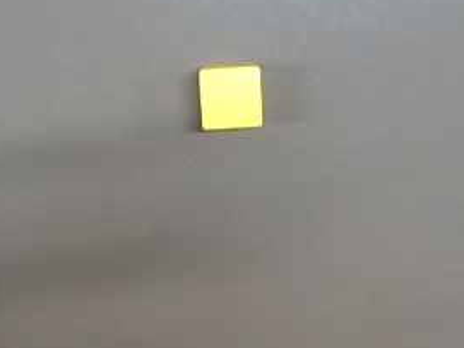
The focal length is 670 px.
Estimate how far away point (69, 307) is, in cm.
64.1
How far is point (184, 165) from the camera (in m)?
0.605
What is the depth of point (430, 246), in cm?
61.8
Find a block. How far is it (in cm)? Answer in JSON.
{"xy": [232, 93], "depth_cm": 56.4}
